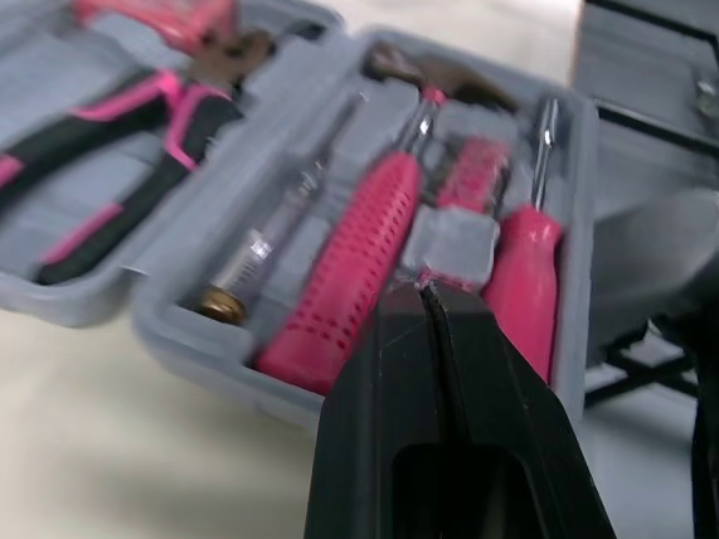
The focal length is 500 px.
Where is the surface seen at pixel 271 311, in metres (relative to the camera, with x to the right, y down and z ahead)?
(-0.026, 0.012, 0.148)

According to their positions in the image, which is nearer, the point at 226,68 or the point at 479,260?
the point at 479,260

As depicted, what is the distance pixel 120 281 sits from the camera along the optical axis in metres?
0.137

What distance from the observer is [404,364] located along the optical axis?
6.6 cm

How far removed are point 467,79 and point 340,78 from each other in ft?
0.197

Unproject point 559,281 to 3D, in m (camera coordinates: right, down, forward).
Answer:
(0.066, 0.004, 0.162)

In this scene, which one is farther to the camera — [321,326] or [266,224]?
[266,224]

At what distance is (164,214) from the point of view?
14.9 centimetres

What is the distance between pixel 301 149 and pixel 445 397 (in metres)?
0.142

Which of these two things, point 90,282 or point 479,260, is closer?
point 90,282

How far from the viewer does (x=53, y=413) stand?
5.03 inches

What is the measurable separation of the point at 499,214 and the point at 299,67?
0.110 meters

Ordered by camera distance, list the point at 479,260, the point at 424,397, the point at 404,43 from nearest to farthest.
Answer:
1. the point at 424,397
2. the point at 479,260
3. the point at 404,43

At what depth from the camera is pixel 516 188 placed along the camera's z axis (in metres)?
0.191

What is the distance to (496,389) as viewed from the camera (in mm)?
62

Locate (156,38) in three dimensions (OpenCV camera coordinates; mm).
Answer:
(-88, -100, 214)

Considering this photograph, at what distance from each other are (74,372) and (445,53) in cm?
20.5

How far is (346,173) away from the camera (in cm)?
18.6

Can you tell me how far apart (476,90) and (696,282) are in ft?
0.620

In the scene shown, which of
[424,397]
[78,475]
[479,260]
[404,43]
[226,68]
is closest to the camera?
[424,397]

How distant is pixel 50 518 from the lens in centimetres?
11.5

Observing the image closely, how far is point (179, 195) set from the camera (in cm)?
15.5

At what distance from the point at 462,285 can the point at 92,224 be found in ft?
0.362
